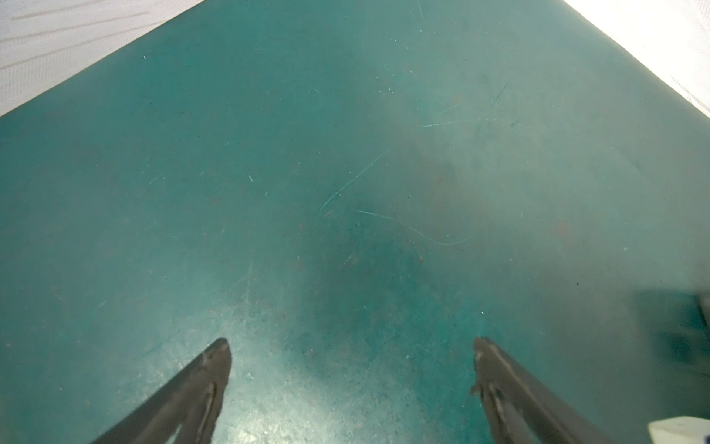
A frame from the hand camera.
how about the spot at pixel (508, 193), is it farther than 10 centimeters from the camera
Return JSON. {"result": true}
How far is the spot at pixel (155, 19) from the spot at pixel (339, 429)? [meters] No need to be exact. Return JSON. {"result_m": 0.37}
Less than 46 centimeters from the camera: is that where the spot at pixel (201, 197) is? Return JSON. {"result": true}
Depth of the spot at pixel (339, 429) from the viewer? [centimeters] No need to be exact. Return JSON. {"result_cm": 17}
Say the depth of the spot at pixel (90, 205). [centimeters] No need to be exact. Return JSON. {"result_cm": 18}
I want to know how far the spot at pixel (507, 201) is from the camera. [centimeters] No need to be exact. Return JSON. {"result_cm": 24}
